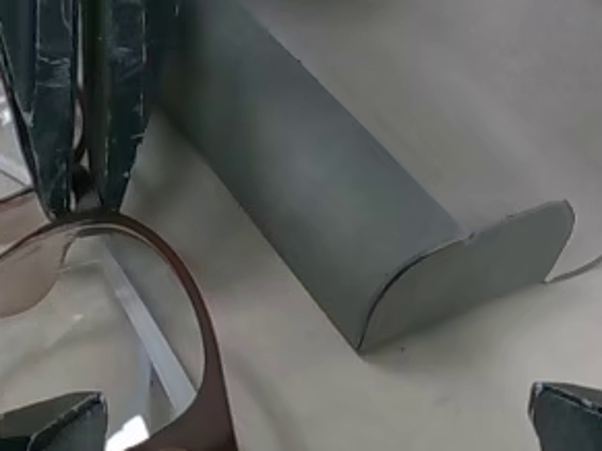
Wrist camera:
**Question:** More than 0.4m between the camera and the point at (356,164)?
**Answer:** No

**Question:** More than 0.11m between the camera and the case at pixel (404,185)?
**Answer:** Yes

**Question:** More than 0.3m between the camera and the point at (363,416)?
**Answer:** No

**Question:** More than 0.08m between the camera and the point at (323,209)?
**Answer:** Yes

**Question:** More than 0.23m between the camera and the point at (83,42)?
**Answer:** No

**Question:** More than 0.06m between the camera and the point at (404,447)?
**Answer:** Yes

